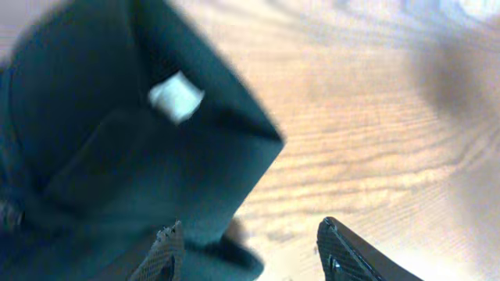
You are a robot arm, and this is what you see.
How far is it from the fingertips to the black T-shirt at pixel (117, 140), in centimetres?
12.7 cm

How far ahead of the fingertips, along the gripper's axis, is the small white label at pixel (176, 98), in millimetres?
125 mm

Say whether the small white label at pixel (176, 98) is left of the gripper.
yes

